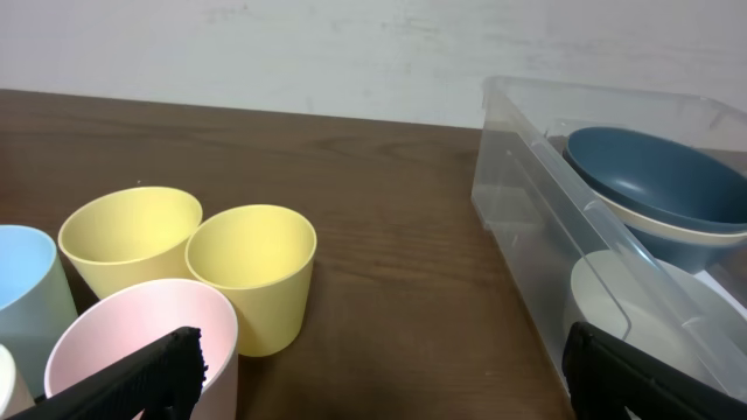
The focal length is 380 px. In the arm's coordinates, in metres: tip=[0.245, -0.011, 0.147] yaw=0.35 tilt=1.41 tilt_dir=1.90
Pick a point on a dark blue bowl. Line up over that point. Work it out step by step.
Dark blue bowl: pixel (651, 174)
Spot straight below the gripper: below the image
Offset right in the image: about 0.311 m
Offset up in the image: about 0.295 m
Image right, in the arm's axes = (cos(yaw), sin(yaw)) = (cos(0.35), sin(0.35)) = (0.939, 0.343)
Image up, in the arm's axes = (-sin(yaw), cos(yaw)) = (-0.343, 0.939)
Move = offset right * image right + offset up * image up = 0.311 * (0.939, 0.343) + 0.295 * (-0.343, 0.939) = (0.191, 0.384) m
New position = tip + move = (0.245, -0.011) + (0.191, 0.384) = (0.436, 0.373) m
Length of the move = sqrt(0.191^2 + 0.384^2) = 0.429 m
Lined up to begin with (within 0.02 m)? 0.429 >= 0.02, so no
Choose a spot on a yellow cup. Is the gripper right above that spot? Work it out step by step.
Yellow cup: pixel (252, 245)
Spot straight below the gripper: below the image
Offset right in the image: about -0.075 m
Offset up in the image: about 0.151 m
Image right, in the arm's axes = (cos(yaw), sin(yaw)) = (cos(0.35), sin(0.35)) = (0.939, 0.343)
Image up, in the arm's axes = (-sin(yaw), cos(yaw)) = (-0.343, 0.939)
Move = offset right * image right + offset up * image up = -0.075 * (0.939, 0.343) + 0.151 * (-0.343, 0.939) = (-0.122, 0.116) m
New position = tip + move = (0.245, -0.011) + (-0.122, 0.116) = (0.123, 0.105) m
Length of the move = sqrt((-0.122)^2 + 0.116^2) = 0.168 m
Lined up (within 0.02 m)? 0.168 >= 0.02, so no
